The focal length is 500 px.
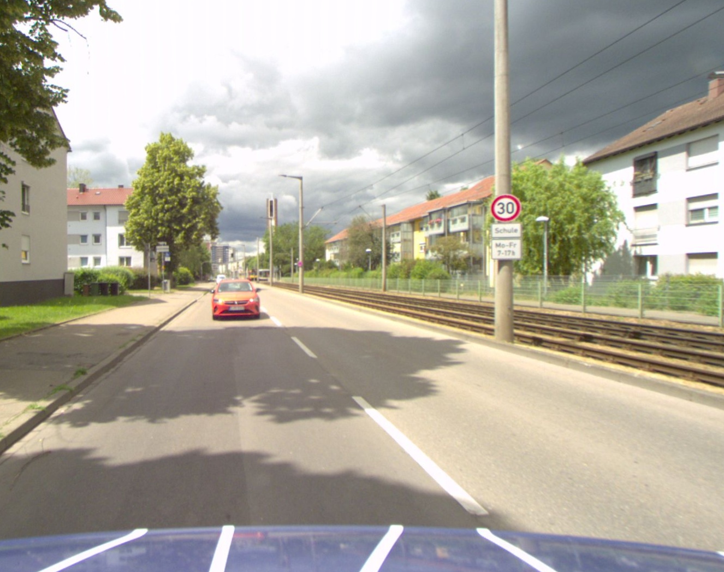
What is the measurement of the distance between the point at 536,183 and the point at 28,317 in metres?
26.5

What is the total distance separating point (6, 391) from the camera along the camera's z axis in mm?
6020

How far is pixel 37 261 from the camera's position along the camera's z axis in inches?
874

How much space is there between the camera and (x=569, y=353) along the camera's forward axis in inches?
457

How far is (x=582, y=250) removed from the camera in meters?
31.3

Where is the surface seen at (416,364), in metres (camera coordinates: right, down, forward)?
(0.84, 1.42, 9.72)

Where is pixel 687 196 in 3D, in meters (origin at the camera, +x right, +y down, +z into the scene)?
(15.30, -4.46, 29.96)

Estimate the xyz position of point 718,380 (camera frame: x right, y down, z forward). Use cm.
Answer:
(537, 149, 978)

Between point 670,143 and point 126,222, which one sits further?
point 126,222

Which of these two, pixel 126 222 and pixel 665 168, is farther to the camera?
pixel 126 222

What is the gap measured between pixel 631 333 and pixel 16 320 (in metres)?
19.0

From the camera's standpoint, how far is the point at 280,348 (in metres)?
11.3

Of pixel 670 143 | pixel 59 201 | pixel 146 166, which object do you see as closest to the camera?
pixel 59 201

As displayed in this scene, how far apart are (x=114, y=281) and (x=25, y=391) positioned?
2729 cm

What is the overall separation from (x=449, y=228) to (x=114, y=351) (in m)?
47.6

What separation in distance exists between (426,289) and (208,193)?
24414 millimetres

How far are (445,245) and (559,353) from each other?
3772 centimetres

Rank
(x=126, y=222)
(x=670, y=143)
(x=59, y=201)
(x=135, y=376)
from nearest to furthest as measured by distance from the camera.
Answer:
(x=135, y=376)
(x=59, y=201)
(x=670, y=143)
(x=126, y=222)

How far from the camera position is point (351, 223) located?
6873cm

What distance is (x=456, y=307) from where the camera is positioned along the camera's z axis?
2689 centimetres

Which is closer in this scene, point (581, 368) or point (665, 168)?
point (581, 368)

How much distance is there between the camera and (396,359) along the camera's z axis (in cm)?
1008

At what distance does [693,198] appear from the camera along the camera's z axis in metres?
29.9
